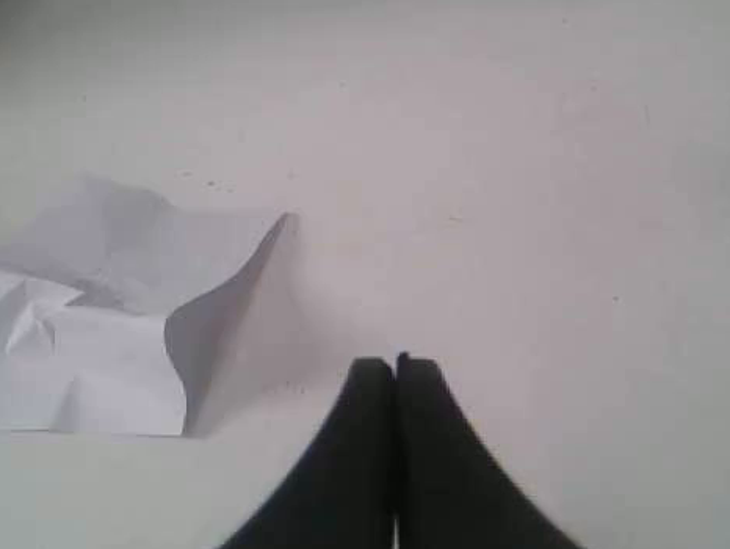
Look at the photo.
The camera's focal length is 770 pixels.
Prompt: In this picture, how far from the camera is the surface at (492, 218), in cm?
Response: 34.4

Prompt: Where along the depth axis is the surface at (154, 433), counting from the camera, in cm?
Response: 28.8

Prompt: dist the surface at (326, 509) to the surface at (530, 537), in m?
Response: 0.020

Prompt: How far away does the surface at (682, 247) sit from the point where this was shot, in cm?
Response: 32.1

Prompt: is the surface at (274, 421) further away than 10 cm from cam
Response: Yes

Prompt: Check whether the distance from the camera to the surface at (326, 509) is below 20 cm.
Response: Yes

